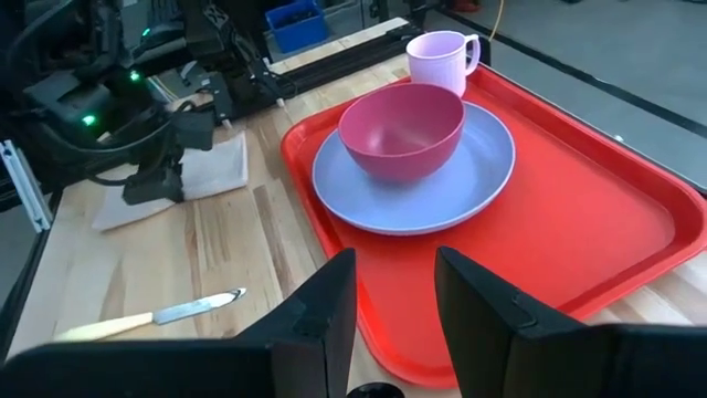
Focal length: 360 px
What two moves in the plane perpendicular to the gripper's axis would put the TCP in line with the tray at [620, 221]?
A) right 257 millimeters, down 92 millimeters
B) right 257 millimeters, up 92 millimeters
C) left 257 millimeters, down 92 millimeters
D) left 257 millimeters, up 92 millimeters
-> A
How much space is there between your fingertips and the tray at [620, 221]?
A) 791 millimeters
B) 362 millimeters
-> B
